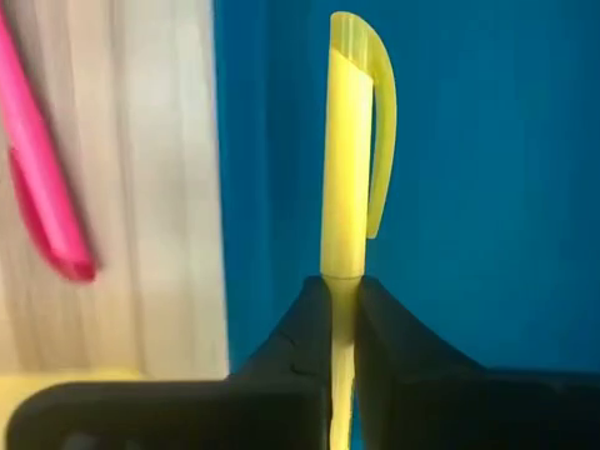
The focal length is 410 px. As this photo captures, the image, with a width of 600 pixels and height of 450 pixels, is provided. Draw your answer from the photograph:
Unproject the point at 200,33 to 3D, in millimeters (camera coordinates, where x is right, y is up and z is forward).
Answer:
(-35, 68, 144)

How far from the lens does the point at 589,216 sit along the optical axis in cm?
17.2

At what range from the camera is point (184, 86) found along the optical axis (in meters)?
0.15

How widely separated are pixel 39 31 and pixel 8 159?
0.05m

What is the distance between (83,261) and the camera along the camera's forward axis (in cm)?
15.4

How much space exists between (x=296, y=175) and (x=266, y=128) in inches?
0.84

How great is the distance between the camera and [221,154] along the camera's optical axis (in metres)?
0.15

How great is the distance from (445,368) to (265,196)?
107mm

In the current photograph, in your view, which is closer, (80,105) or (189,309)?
(80,105)

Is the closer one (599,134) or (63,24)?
(63,24)

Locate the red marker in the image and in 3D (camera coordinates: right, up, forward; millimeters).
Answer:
(30, 164), at (-95, 21, 141)

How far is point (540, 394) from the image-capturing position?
3.6 centimetres

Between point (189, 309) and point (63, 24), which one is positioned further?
point (189, 309)

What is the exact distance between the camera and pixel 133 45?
0.469 feet

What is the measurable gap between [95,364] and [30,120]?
0.10 metres

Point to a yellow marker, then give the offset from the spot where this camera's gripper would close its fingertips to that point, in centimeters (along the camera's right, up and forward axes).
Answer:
[348, 150], offset (0.2, 3.7, -1.2)

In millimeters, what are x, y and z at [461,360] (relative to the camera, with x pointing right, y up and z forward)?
(26, -22, 66)

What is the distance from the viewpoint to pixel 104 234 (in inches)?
6.26

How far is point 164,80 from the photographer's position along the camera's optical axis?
0.481ft
